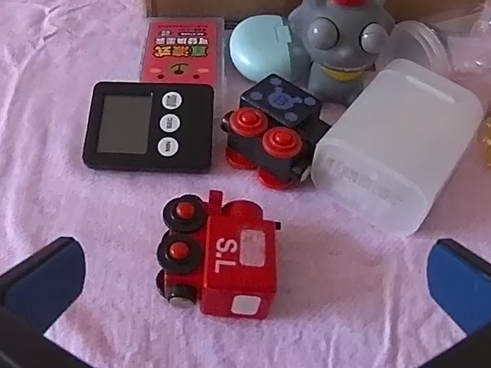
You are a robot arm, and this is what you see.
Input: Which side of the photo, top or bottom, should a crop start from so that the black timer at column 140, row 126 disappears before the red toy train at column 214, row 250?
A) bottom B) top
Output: B
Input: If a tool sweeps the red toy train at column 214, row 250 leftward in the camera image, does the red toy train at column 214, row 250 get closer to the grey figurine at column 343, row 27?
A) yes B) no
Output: B
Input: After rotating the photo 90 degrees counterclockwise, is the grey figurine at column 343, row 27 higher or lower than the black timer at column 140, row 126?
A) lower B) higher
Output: B
